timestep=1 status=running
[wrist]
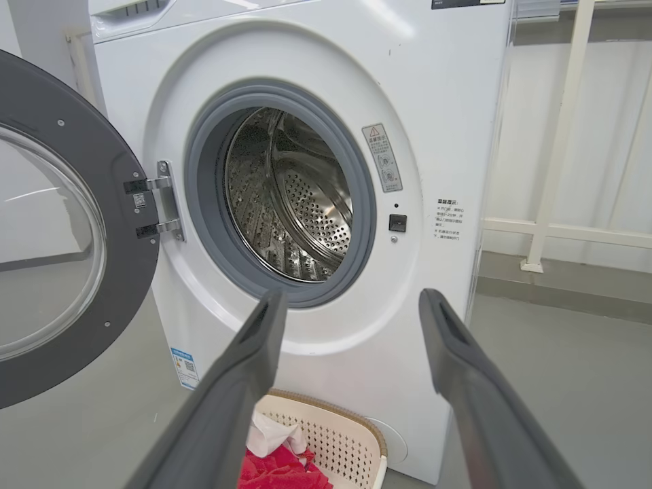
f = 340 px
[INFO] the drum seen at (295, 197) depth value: 84.6 cm
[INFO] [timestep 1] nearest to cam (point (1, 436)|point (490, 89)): point (490, 89)
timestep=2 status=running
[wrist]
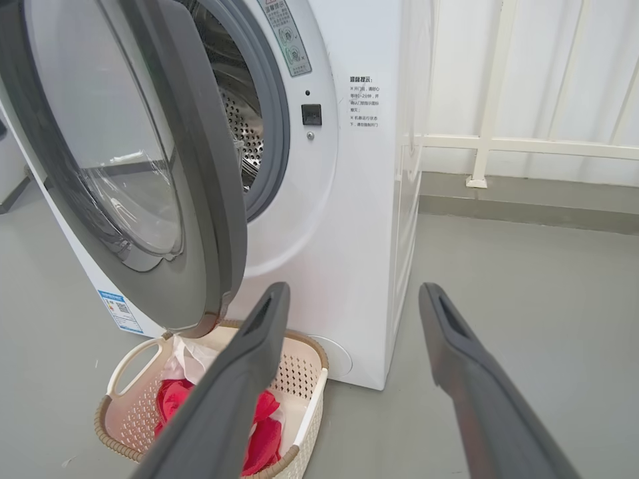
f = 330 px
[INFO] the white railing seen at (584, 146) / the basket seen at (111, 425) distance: 127.8 cm
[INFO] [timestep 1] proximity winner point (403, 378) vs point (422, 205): point (422, 205)
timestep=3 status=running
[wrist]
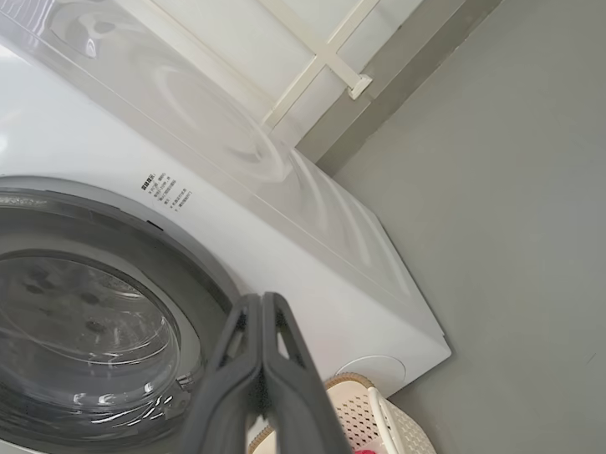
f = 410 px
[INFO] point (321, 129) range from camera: 124.2 cm
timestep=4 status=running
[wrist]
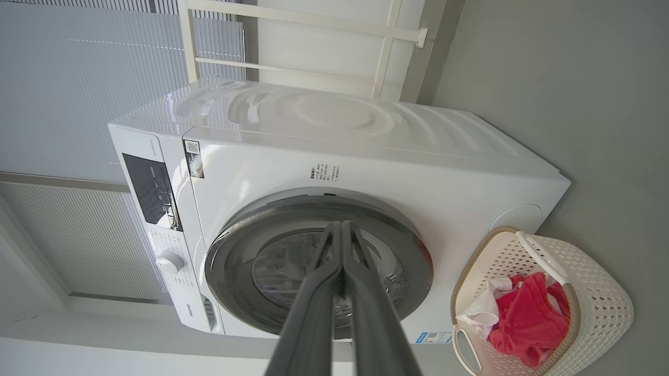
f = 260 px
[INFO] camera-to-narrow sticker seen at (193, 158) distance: 41.0 cm
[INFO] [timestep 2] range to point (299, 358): 51.4 cm
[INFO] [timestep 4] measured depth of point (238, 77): 118.3 cm
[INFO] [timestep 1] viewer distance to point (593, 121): 93.8 cm
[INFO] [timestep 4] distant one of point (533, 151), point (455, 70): point (455, 70)
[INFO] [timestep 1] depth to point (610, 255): 106.6 cm
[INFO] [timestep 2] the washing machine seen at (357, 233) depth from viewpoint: 38.5 cm
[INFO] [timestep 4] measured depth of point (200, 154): 40.6 cm
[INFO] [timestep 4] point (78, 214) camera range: 157.3 cm
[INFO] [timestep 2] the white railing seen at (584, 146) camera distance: 90.8 cm
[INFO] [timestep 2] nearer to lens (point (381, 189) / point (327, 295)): point (381, 189)
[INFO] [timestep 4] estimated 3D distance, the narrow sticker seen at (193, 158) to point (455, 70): 91.7 cm
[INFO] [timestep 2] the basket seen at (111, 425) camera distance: 43.3 cm
